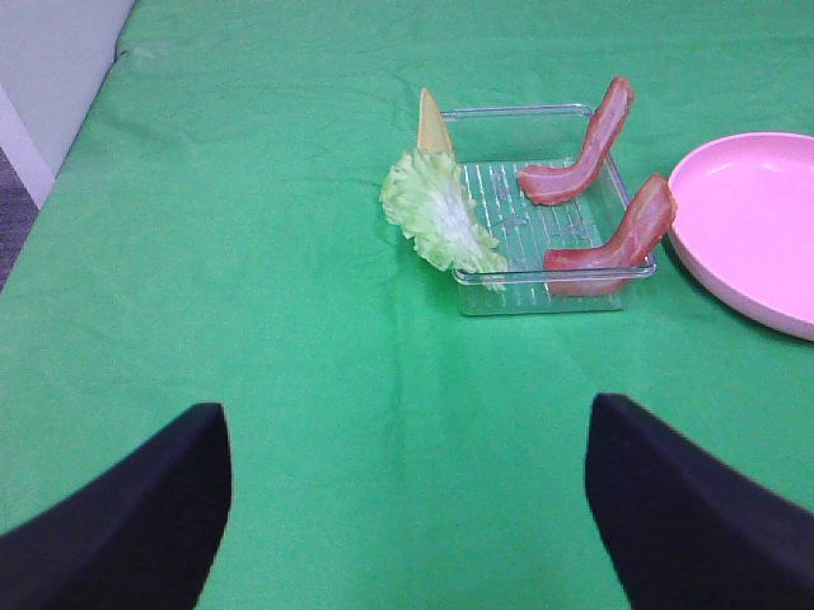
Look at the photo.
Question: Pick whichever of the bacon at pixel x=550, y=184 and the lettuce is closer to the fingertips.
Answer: the lettuce

